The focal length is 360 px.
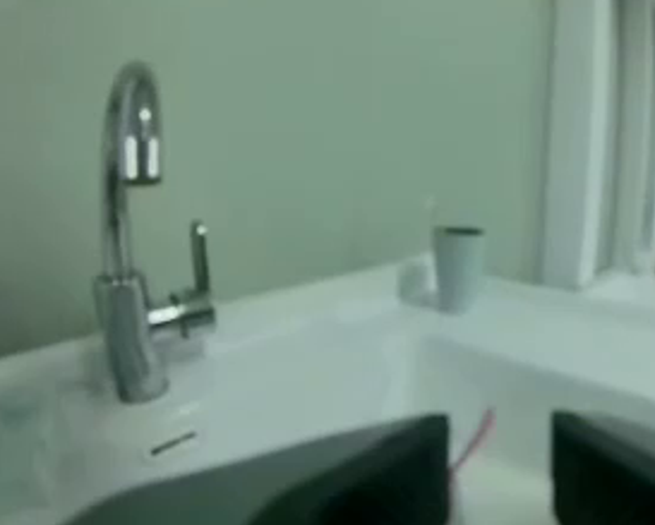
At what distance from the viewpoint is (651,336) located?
31.8 cm

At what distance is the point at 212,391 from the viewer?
0.359 meters

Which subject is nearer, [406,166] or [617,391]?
[617,391]

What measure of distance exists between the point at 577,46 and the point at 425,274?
1150 millimetres

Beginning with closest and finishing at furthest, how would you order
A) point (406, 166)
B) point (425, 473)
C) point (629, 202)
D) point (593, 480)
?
point (593, 480), point (425, 473), point (406, 166), point (629, 202)

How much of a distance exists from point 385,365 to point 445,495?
13.80 inches

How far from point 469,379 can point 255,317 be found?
0.853 feet

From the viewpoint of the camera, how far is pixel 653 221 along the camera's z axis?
1.986 meters

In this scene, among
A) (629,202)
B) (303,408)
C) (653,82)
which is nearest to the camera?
(303,408)

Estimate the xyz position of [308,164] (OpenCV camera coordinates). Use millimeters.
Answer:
(-36, -160, 618)

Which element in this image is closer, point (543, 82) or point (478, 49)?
point (478, 49)

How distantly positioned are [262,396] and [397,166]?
522mm

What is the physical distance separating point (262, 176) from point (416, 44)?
0.432m

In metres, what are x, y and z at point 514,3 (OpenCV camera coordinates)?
(0.489, -0.801, 0.839)

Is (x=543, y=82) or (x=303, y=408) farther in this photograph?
(x=543, y=82)

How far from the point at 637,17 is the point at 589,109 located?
4.071ft

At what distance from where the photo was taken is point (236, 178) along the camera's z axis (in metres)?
0.562

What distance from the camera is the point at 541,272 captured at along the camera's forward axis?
4.076 feet

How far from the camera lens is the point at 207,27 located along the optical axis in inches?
19.23

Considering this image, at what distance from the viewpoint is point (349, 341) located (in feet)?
1.477

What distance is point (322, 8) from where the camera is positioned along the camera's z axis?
0.565 metres

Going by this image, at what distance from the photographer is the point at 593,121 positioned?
0.993 m

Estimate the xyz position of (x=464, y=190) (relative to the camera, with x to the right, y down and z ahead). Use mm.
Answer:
(335, -185, 866)
